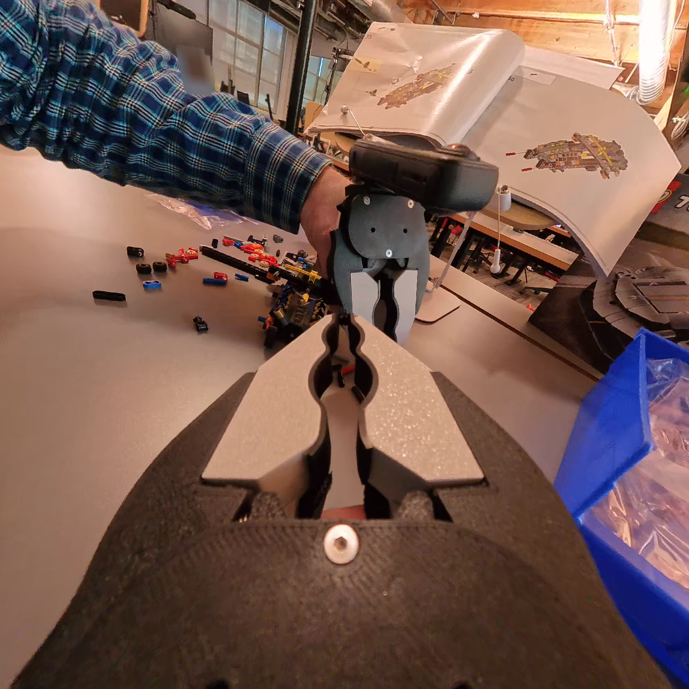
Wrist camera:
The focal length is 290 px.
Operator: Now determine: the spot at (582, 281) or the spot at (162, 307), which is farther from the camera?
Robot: spot at (582, 281)
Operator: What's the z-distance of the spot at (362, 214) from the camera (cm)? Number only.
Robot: 21.4
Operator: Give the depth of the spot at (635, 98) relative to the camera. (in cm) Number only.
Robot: 429.7
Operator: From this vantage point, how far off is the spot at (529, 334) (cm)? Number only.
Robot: 49.6
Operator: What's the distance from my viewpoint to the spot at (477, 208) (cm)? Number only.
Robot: 16.4
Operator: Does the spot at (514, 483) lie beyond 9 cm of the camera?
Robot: nope
